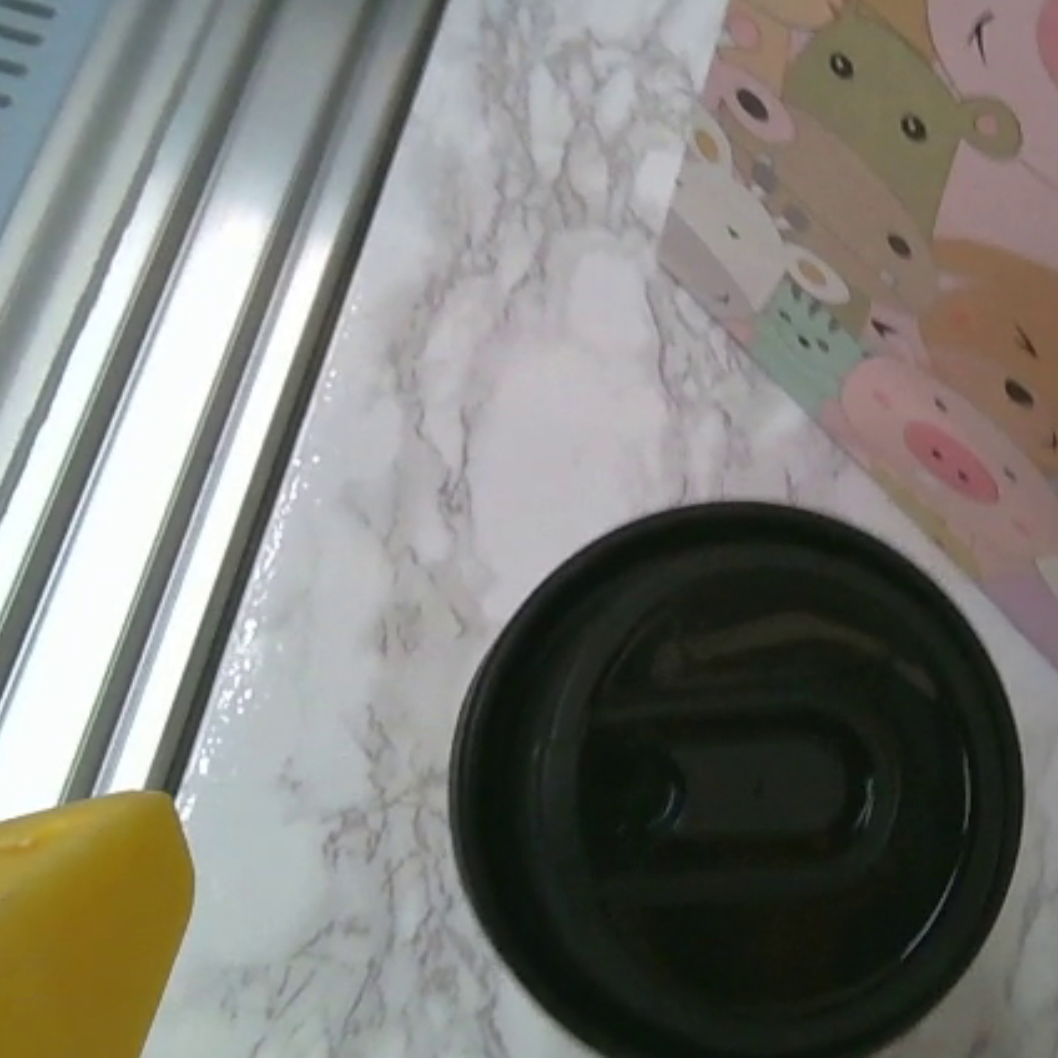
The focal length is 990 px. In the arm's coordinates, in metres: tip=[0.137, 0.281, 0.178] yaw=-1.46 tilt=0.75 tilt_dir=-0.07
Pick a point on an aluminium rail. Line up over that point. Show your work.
Aluminium rail: pixel (153, 235)
Where the gripper would land: (605, 812)
Error right in the image ≈ -0.118 m
Error up in the image ≈ 0.148 m
Image right, in the arm's axes = (cos(yaw), sin(yaw)) = (cos(-1.46), sin(-1.46)) = (0.111, -0.994)
Image up, in the arm's axes = (-sin(yaw), cos(yaw)) = (0.994, 0.111)
Move = error right * image right + error up * image up = -0.118 * (0.111, -0.994) + 0.148 * (0.994, 0.111) = (0.134, 0.134) m
Target = tip + move = (0.137, 0.281) + (0.134, 0.134) = (0.271, 0.415) m
Distance to move = sqrt(0.134^2 + 0.134^2) = 0.190 m
Lined up already (within 0.02 m)? 0.190 >= 0.02, so no
